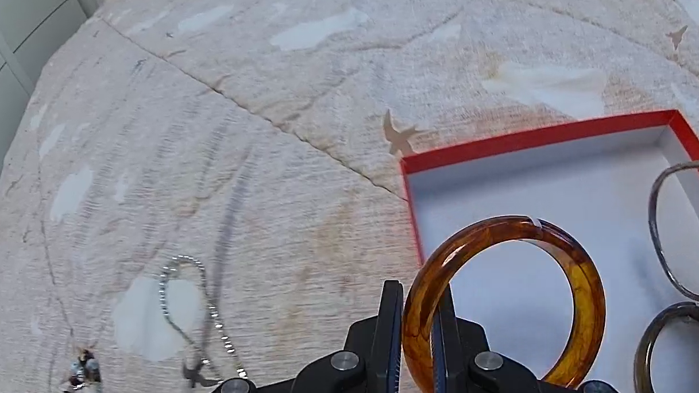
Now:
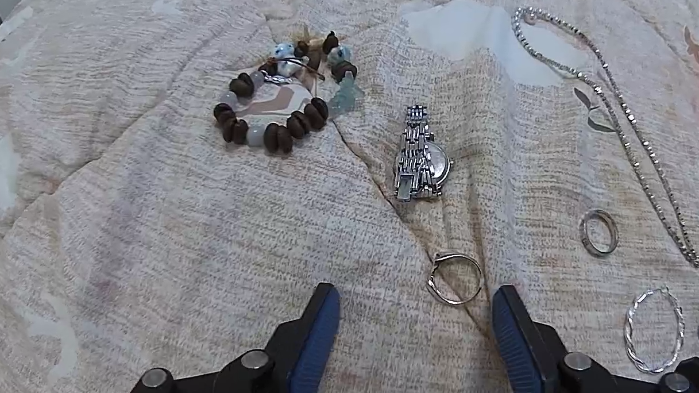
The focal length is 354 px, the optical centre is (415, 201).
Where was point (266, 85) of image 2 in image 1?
[75, 391]
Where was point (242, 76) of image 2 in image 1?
[65, 391]
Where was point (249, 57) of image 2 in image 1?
[67, 371]
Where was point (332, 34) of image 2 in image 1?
[85, 351]
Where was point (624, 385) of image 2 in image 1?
on the gripper
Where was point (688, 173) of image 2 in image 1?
out of view
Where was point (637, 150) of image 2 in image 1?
hidden
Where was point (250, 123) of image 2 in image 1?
out of view
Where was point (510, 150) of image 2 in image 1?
out of view
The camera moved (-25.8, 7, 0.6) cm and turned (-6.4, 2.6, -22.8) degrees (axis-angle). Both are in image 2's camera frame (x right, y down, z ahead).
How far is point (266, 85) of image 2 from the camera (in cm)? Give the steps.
In image 1: (75, 391)
Lens distortion: too large to triangulate
Estimated depth ~ 14.3 cm
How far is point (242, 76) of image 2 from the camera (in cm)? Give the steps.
In image 1: (65, 391)
Lens distortion: too large to triangulate
Estimated depth ~ 13.5 cm
